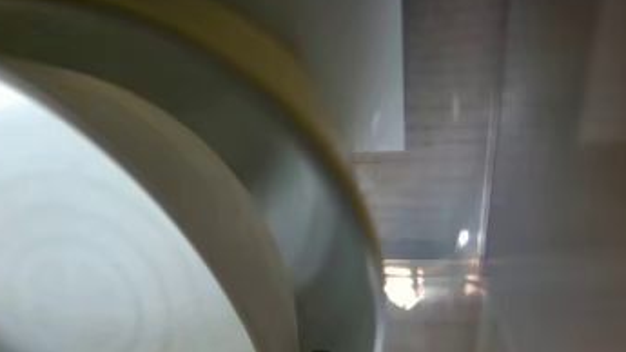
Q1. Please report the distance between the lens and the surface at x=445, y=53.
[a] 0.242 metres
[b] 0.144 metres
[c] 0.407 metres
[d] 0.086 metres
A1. b

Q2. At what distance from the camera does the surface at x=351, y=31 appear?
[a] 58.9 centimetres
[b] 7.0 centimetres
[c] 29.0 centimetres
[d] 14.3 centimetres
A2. d

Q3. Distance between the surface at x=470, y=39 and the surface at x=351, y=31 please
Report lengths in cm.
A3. 2.8 centimetres

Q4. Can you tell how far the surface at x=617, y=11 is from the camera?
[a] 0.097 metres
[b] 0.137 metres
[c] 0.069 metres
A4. b

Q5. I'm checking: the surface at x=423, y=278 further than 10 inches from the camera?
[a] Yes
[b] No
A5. b

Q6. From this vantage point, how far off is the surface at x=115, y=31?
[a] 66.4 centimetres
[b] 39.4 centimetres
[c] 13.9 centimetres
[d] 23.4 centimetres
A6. c

